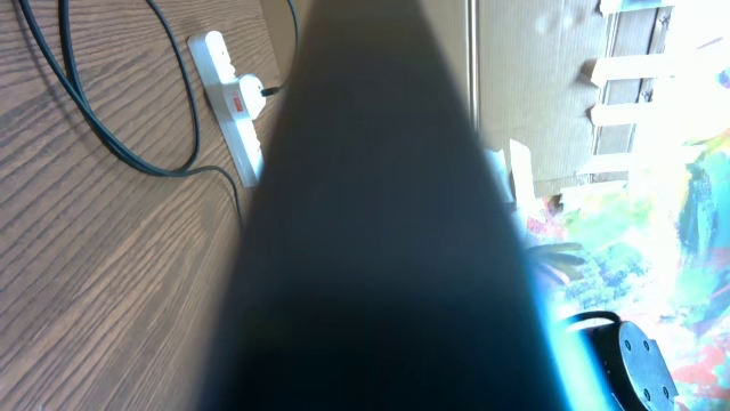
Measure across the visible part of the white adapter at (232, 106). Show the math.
Real size ~ 6.3 cm
Opposite edges: (215, 114), (262, 95)
Apparent size = sqrt((262 - 215)**2 + (114 - 95)**2) = 51 px
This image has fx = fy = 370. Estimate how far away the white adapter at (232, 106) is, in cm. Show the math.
Distance from the camera = focal length * real size / apparent size = 370 * 6.3 / 51 = 45.7 cm
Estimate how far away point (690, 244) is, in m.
1.15
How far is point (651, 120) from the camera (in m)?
0.94
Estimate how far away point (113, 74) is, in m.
0.30
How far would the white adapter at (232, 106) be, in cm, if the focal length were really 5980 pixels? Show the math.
Distance from the camera = focal length * real size / apparent size = 5980 * 6.3 / 51 = 738.7 cm
